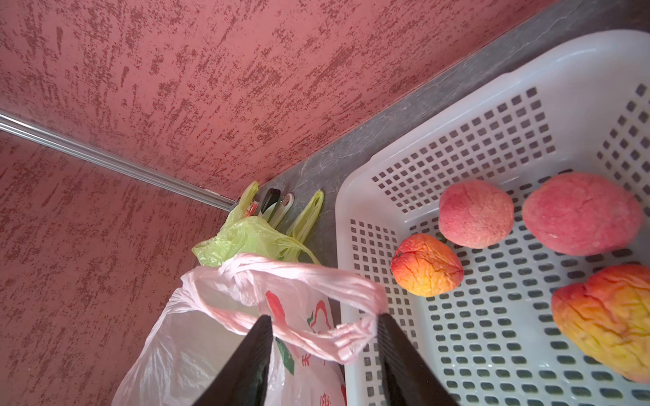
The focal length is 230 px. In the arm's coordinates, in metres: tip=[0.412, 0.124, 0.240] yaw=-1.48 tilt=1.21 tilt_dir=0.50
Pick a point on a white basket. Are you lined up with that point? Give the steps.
White basket: at (351, 196)
Going straight down, the gripper lands at: (486, 344)
Gap right in the picture ≈ -0.075 m
Gap up in the picture ≈ 0.150 m
Picture right, in the arm's axes = (cos(yaw), sin(yaw)) = (cos(-1.48), sin(-1.48)) = (0.091, -0.996)
Picture up, in the arm's axes = (-sin(yaw), cos(yaw)) = (0.996, 0.091)
Move = gap right × picture right + gap up × picture up = -0.075 × (0.091, -0.996) + 0.150 × (0.996, 0.091) = (0.143, 0.088) m
New position = tip + move = (0.412, 0.124) + (0.143, 0.088) = (0.555, 0.212) m
Distance to move = √(0.143² + 0.088²) = 0.168 m
Lined up (within 0.02 m)? 0.168 ≥ 0.02, so no
